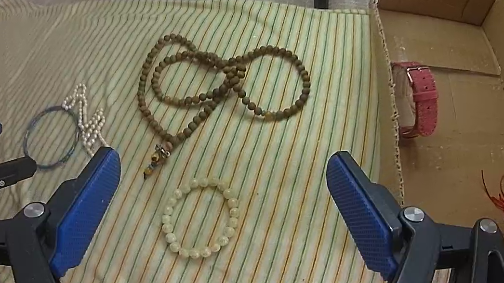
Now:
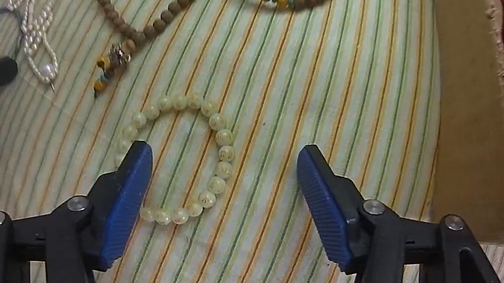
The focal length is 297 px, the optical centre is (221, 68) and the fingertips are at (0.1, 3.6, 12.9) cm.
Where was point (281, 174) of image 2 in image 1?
[269, 224]
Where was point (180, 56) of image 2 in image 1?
[202, 153]
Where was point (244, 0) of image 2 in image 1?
[243, 114]
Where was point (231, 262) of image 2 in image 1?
[239, 281]
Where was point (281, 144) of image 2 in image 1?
[269, 205]
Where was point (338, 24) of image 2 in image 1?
[306, 127]
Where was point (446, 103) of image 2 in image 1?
[383, 170]
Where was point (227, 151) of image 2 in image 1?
[235, 211]
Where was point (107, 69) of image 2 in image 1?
[155, 161]
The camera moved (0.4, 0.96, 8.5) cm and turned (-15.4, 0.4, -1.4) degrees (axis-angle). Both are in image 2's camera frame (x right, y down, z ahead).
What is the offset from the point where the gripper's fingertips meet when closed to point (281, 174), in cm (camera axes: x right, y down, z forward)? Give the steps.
Match in image 1: (269, 224)
Lens distortion: too large to triangulate
Depth by eye ~ 12.4 cm
Right of the camera ~ 2.7 cm
Down from the camera ~ 4.7 cm
Offset = (right, down, depth) - fingertips = (2.7, 4.7, 12.4) - (0.1, 3.6, 12.9) = (2.6, 1.1, -0.5) cm
Between the fingers? maybe
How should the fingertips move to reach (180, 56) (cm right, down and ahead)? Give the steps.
Match in image 1: (202, 153)
Lens distortion: small
With the camera's turn undone = (202, 153) rotated by (15.4, -0.4, 1.4) degrees = (200, 70)
Shift in x = 200 - 180 = 20 px
Pixels from centre = 200 - 221 = -21 px
Depth = (focal length * move right - pixels from centre * move ahead) / shift = (297 * 0.4 - (-21) * 8.5) / 20 = (118.8 - (-178.5)) / 20 = 297.3 / 20 = 14.9 cm
Right of the camera = (x - centre x) * depth / focal length = (180 - 221) * 14.9 / 297 = -2.1 cm
Down from the camera = (y - centre y) * depth / focal length = (56 - 68) * 14.9 / 297 = -0.6 cm
Offset = (right, down, depth) - fingertips = (-2.1, -0.6, 14.9) - (0.1, 3.6, 12.9) = (-2.2, -4.2, 2.0) cm
Between the fingers? no
